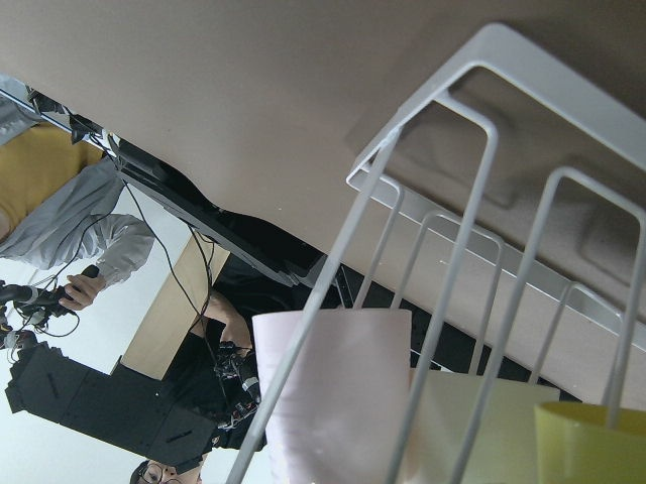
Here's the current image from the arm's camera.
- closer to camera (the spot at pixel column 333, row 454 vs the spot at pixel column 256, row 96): spot at pixel column 333, row 454
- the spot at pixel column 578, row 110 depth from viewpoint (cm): 13
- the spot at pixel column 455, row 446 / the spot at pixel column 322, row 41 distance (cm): 17
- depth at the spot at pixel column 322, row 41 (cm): 18
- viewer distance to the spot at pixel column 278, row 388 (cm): 15
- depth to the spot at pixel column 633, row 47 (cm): 12
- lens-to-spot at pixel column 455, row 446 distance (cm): 20
